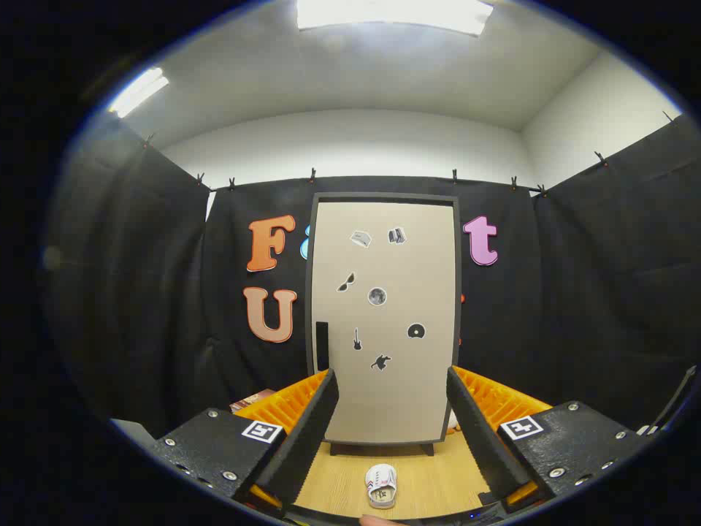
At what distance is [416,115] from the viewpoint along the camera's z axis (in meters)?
1.724

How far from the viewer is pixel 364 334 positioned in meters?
0.511

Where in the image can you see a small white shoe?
(382, 486)

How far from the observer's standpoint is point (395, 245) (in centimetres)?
53.5

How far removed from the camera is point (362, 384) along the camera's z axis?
49.4 cm

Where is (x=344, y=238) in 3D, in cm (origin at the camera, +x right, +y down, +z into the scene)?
(-1.6, -6.5, 55.4)

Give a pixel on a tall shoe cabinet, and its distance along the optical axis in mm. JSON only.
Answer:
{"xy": [387, 314], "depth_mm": 512}

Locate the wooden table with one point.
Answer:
(431, 475)

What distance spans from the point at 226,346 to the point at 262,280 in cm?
44.3

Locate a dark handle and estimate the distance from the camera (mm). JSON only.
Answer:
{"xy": [322, 345], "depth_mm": 507}

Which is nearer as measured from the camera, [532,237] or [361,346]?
[361,346]

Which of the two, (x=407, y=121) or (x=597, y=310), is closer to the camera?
(x=597, y=310)

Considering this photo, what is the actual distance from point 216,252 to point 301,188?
0.598 meters

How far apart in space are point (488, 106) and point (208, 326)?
2.824 meters

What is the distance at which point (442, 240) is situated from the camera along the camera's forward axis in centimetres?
52.2

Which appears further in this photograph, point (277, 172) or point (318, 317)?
point (277, 172)

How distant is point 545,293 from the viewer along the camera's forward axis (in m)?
0.906

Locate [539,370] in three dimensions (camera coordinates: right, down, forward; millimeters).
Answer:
(922, 626, 805)

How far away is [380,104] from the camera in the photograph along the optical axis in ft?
5.714

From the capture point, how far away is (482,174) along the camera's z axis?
1534 millimetres

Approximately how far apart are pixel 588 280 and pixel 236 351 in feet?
5.596
